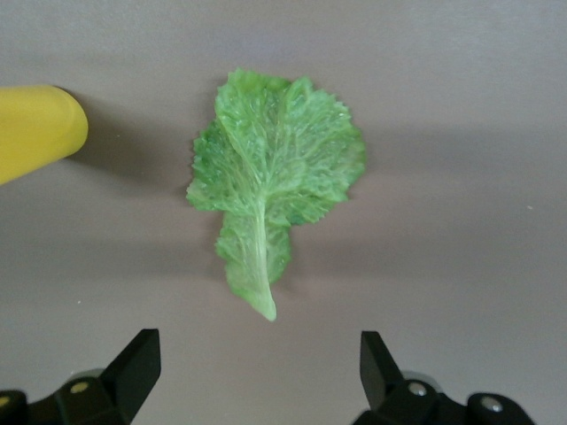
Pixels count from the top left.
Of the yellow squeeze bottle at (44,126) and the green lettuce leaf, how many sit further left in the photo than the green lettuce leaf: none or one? one
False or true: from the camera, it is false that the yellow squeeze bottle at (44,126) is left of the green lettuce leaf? false
